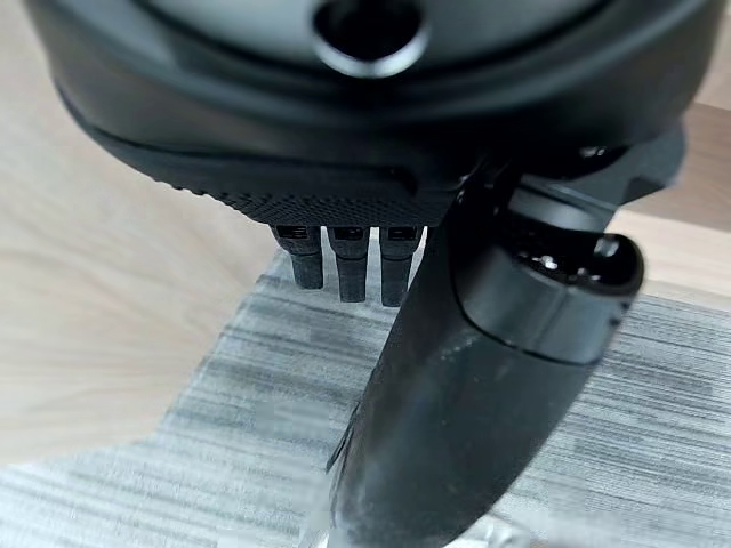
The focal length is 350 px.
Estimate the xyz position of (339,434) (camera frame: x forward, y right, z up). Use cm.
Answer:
(53.5, -6.4, -22.8)

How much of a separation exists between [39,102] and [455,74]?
0.275m

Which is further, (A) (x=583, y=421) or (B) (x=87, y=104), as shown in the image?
(A) (x=583, y=421)

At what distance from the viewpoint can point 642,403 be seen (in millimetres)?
524

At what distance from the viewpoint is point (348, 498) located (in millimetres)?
89

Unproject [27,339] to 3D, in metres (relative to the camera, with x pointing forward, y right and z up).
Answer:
(0.265, -0.272, -0.041)

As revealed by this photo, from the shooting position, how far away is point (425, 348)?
0.062 m

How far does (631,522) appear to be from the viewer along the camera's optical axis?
493 mm

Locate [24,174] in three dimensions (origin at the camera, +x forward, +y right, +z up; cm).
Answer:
(21.1, -22.0, 7.0)

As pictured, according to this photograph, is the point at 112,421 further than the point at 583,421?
No

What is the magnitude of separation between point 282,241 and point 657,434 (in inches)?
24.82

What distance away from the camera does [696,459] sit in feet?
1.657

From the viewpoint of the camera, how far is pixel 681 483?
500 millimetres

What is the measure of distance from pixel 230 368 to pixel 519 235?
1.942ft

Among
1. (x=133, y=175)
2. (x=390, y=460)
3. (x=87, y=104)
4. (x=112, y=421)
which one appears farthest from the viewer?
(x=112, y=421)

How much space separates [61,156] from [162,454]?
1.588 feet

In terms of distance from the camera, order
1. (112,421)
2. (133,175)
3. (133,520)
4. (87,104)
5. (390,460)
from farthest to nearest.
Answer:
1. (133,520)
2. (112,421)
3. (133,175)
4. (390,460)
5. (87,104)

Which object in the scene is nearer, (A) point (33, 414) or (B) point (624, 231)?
(A) point (33, 414)

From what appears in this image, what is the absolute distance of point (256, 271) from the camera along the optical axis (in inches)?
21.92

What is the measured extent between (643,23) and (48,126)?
0.299 metres

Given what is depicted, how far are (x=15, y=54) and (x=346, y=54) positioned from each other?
253 millimetres

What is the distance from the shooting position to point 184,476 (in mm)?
531

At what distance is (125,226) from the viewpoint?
295mm
